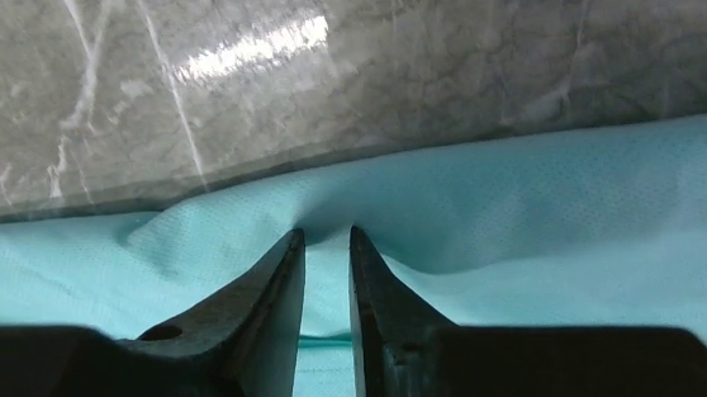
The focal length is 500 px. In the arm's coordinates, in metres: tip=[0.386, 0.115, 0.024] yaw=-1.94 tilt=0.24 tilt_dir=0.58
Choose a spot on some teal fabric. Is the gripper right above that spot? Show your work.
Teal fabric: pixel (593, 226)
Spot straight below the gripper: (327, 235)
Error right in the picture: about 0.072 m
Error up in the picture: about 0.017 m
Picture right, in the arm's axes = (cos(yaw), sin(yaw)) = (cos(-1.94), sin(-1.94)) = (-0.361, -0.933)
Picture up, in the arm's axes = (-sin(yaw), cos(yaw)) = (0.933, -0.361)
Move = error right * picture right + error up * picture up = 0.072 * (-0.361, -0.933) + 0.017 * (0.933, -0.361) = (-0.010, -0.073) m
Goal = tip + move = (0.386, 0.115) + (-0.010, -0.073) = (0.376, 0.042) m
Length of the move = sqrt((-0.010)^2 + (-0.073)^2) = 0.074 m
Lined up (within 0.02 m)? 0.074 >= 0.02, so no
